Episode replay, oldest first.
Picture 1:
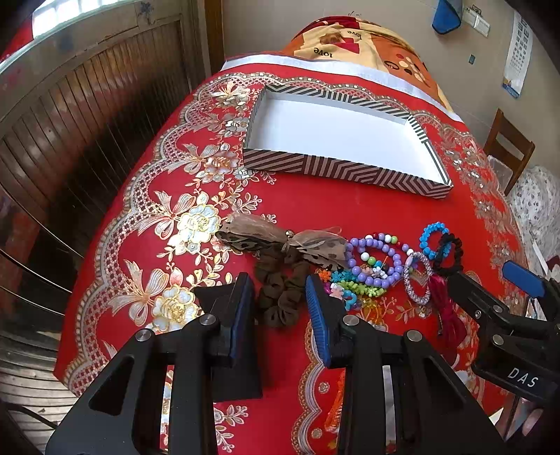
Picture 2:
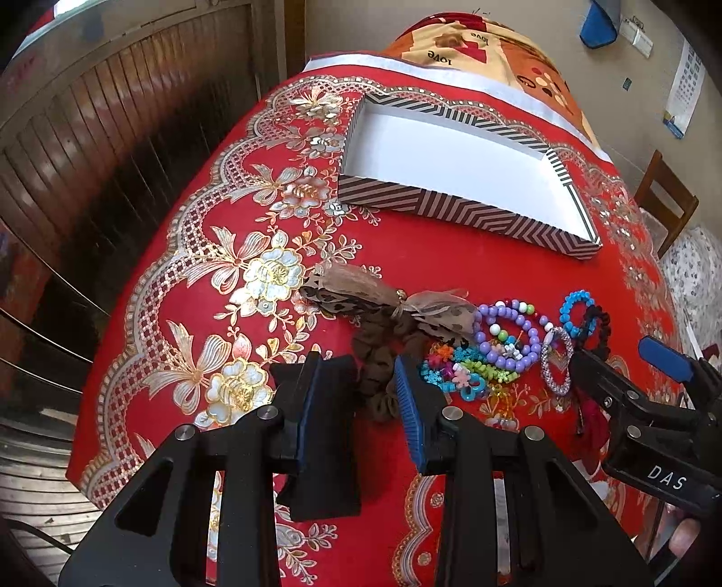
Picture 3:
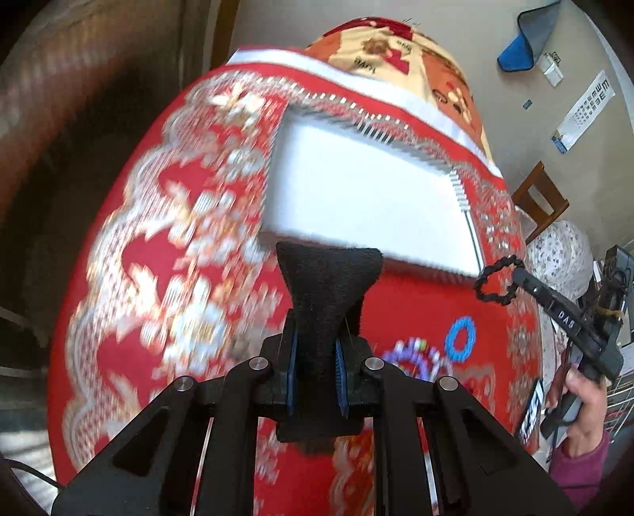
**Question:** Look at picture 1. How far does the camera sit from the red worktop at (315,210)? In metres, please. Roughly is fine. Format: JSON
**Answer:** {"answer_m": 0.26}

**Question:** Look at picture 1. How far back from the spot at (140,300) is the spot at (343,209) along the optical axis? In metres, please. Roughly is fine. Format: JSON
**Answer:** {"answer_m": 0.07}

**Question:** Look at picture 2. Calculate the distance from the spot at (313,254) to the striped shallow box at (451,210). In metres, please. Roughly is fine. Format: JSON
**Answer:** {"answer_m": 0.14}

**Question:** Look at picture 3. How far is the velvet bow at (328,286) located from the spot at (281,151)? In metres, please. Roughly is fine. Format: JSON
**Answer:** {"answer_m": 0.24}

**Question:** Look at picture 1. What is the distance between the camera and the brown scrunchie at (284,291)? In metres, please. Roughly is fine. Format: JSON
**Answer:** {"answer_m": 0.18}

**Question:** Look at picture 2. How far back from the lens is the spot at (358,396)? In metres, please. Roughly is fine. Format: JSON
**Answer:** {"answer_m": 0.17}

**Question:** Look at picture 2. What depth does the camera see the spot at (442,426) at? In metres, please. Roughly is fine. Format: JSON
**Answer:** {"answer_m": 0.07}

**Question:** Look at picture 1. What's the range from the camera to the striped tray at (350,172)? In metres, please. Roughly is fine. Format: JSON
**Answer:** {"answer_m": 0.27}

